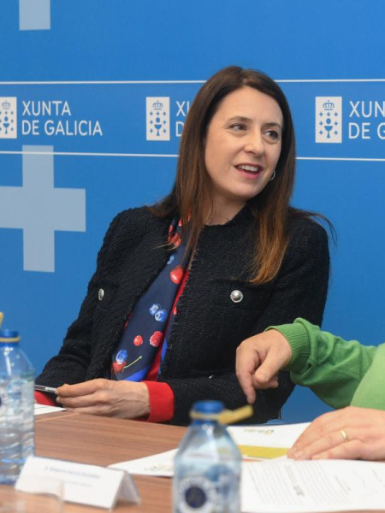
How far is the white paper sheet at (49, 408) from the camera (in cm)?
264.8
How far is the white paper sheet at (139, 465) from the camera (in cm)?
228.8
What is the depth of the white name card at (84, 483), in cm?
215.4
